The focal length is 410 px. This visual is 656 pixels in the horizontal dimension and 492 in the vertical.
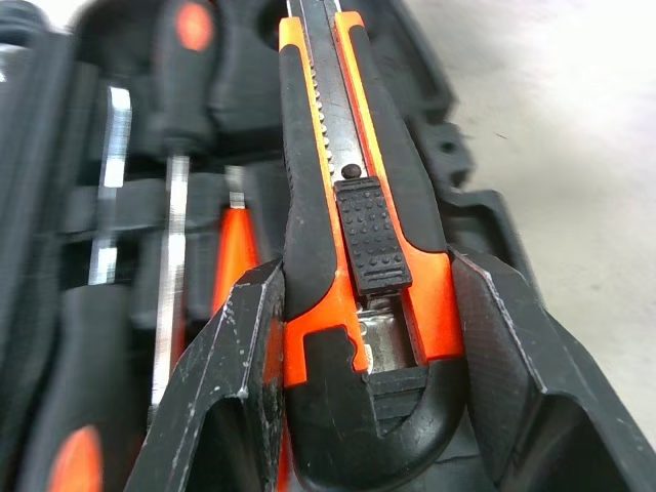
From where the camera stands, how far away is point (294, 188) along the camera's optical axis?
98 mm

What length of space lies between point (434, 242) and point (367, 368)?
31 mm

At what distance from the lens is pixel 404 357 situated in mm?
83

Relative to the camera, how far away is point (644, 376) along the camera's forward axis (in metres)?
0.115

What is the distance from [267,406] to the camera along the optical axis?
0.064 m

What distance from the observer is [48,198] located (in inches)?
4.95

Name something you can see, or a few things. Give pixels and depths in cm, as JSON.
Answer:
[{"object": "utility knife", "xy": [360, 236], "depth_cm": 8.7}]

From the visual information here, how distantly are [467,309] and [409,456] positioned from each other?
0.029 m

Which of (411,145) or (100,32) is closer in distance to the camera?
(411,145)

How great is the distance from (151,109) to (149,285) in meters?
0.076

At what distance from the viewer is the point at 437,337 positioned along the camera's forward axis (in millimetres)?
79

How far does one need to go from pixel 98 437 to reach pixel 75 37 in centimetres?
15.1

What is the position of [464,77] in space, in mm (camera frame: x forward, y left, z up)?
(181, -61, 77)

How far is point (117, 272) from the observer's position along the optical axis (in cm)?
12.1

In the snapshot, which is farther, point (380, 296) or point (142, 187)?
point (142, 187)

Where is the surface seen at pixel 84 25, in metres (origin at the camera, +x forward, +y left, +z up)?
(0.166, 0.102, 0.093)

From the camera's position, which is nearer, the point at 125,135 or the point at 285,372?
the point at 285,372

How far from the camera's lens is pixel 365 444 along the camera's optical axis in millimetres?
71
